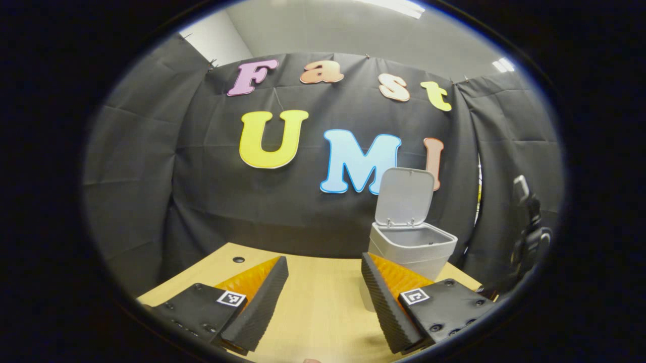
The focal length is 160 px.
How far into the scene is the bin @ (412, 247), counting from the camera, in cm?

28 cm from the camera.

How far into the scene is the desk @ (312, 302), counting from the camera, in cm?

39 cm from the camera.

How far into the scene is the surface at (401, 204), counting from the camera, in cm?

49 cm from the camera.

